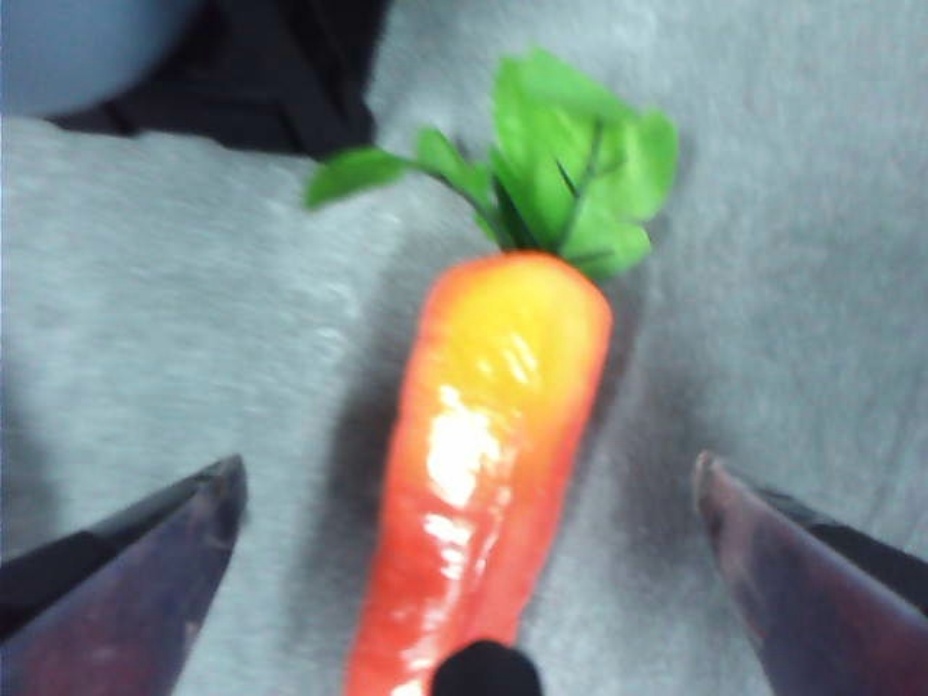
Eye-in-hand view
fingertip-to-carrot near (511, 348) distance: 2.9 cm
